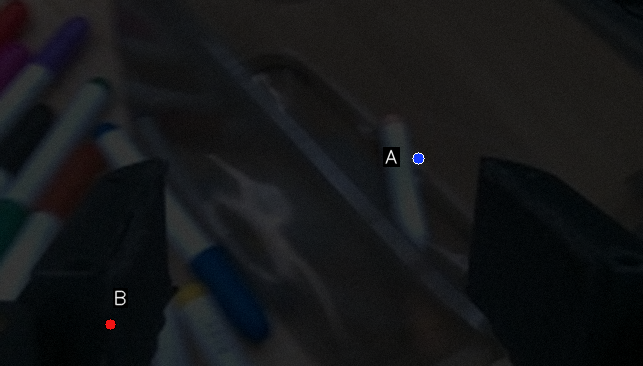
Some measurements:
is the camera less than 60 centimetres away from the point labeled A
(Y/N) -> Y.
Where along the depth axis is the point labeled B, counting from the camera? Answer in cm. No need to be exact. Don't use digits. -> Seven centimetres.
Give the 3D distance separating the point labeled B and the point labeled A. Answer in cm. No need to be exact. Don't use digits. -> Thirty-one centimetres.
